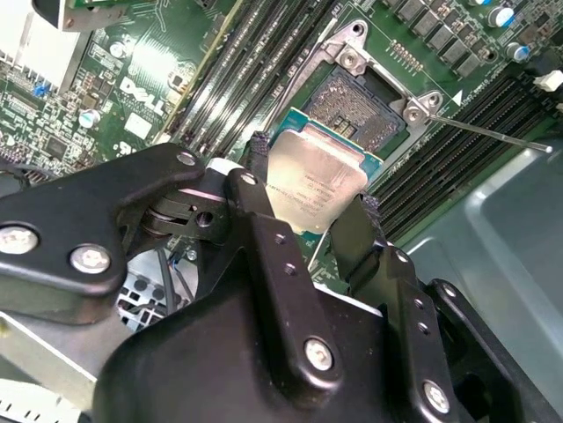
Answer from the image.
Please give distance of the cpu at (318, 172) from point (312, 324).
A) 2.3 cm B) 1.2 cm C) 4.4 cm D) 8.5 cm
D

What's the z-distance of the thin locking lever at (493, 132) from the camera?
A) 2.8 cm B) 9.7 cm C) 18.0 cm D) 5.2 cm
C

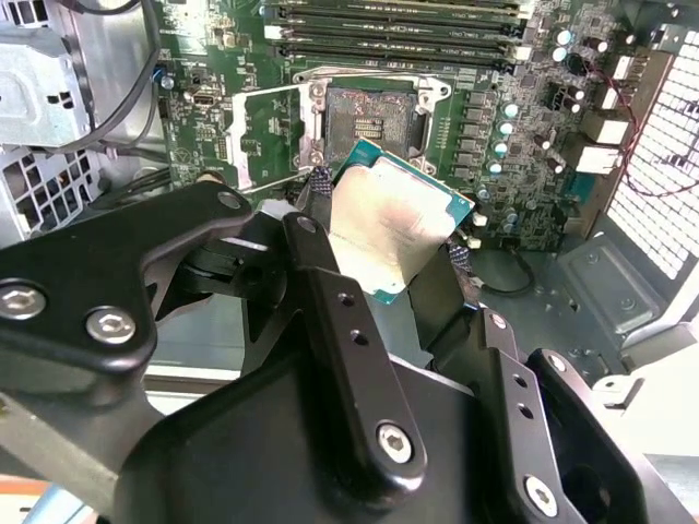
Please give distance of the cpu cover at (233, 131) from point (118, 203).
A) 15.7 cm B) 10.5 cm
A

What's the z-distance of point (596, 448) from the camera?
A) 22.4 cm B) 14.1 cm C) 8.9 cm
C

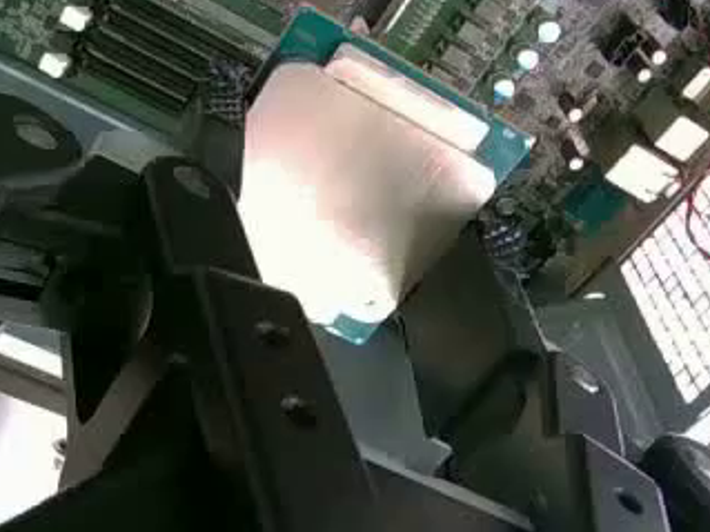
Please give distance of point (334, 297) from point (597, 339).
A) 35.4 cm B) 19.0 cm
B

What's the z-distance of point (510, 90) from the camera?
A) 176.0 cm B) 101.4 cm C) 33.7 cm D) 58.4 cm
C

